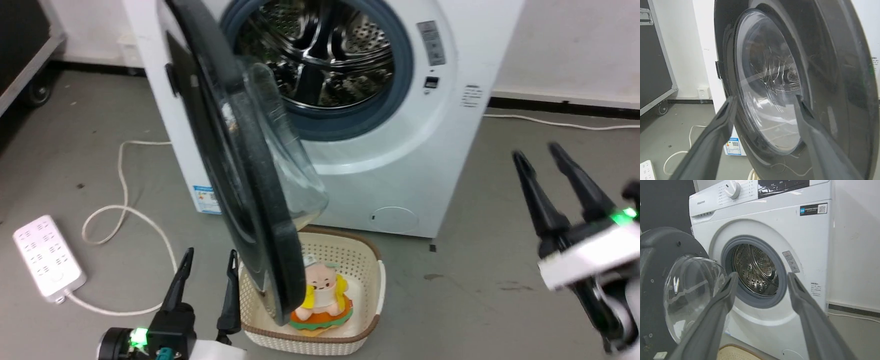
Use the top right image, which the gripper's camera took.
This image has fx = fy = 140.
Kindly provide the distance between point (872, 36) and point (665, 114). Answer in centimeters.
140.9
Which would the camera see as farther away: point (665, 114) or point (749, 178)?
point (665, 114)
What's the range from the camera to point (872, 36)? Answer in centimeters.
40.2
